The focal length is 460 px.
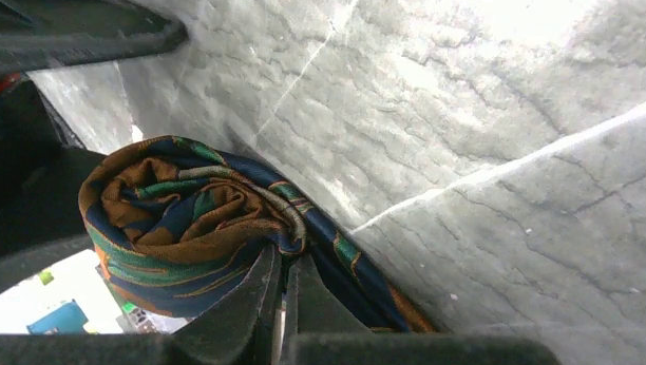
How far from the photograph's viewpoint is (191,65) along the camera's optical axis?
15.2cm

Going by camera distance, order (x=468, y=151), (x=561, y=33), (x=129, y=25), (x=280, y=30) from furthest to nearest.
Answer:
1. (x=129, y=25)
2. (x=280, y=30)
3. (x=468, y=151)
4. (x=561, y=33)

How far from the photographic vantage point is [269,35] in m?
0.111

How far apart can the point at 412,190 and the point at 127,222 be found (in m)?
0.083

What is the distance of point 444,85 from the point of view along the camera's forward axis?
0.081 m

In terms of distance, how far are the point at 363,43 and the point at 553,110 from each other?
37 millimetres

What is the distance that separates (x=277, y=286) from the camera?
106 mm

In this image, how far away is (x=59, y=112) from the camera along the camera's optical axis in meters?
0.394

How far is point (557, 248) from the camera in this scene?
81 mm

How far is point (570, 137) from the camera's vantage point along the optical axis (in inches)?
2.73

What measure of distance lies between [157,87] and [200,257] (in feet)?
0.293

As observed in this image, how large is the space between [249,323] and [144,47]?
0.301 feet

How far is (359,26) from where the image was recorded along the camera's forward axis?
3.50 inches

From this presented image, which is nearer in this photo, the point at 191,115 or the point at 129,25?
the point at 129,25

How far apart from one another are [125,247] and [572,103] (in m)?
0.113

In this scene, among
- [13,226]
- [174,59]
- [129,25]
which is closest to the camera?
[129,25]

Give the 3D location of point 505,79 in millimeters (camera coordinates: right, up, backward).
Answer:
(28, 16, -72)

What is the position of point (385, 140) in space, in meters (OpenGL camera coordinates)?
(0.013, 0.009, -0.100)

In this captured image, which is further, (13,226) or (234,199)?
(13,226)

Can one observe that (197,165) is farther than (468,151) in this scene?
Yes

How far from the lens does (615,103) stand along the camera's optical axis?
0.062 metres

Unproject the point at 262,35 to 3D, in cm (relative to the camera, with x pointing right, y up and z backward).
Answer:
(-1.5, 3.6, -11.3)
